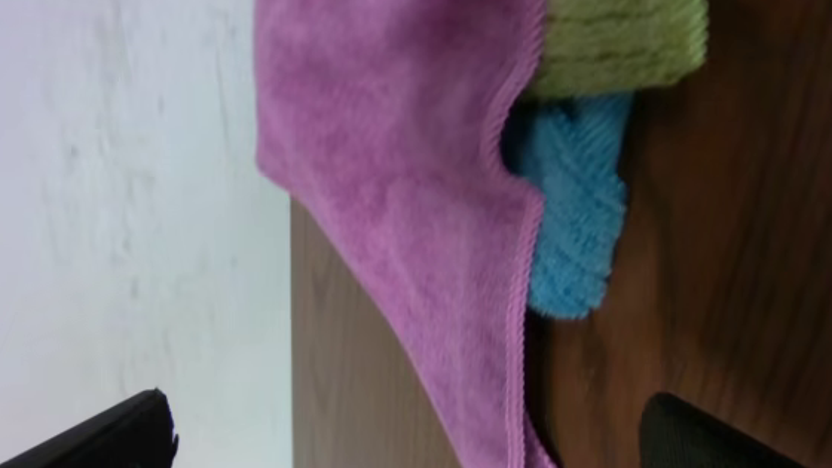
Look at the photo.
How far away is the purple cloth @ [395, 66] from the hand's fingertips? Around 105 millimetres, I'd say.
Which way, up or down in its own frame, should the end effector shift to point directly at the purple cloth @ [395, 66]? Go up.
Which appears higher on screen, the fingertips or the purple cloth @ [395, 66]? In the picture, the purple cloth @ [395, 66] appears higher than the fingertips.
